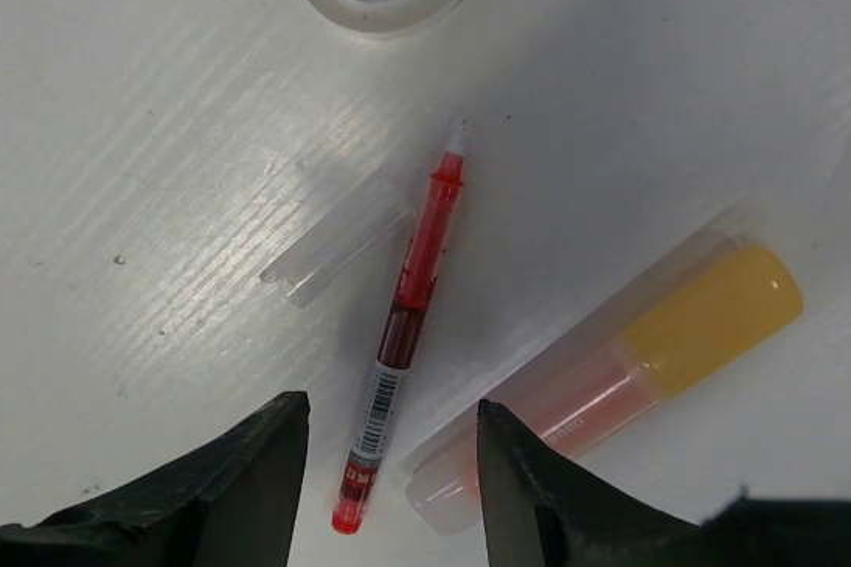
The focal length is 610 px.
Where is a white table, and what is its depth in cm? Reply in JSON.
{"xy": [103, 151], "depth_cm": 15.5}
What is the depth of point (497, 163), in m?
0.155
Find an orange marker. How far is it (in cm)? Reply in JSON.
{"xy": [646, 345], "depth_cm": 15.7}
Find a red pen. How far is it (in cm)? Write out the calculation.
Location: (406, 330)
Edges: (342, 533), (459, 132)
Apparent span = √((459 − 342)² + (533 − 132)²) = 418 px
Real span ≈ 12.1 cm
Depth = focal length × real span / apparent span = 610 × 12.1 / 418 = 17.7 cm
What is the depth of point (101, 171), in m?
0.156
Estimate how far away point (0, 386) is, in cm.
17.9
